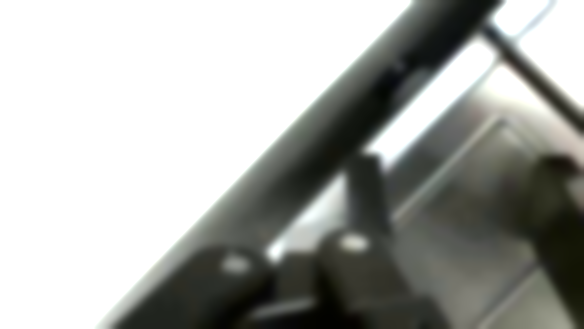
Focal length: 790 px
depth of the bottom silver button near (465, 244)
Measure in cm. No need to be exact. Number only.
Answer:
18
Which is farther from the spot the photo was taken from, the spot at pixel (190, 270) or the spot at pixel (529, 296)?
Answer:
spot at pixel (529, 296)
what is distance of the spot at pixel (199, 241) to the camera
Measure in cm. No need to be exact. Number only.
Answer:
19
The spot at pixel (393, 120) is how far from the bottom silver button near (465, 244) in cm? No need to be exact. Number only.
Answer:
3
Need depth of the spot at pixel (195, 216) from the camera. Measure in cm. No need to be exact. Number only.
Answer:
17
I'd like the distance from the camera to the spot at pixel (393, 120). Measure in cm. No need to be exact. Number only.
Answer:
18
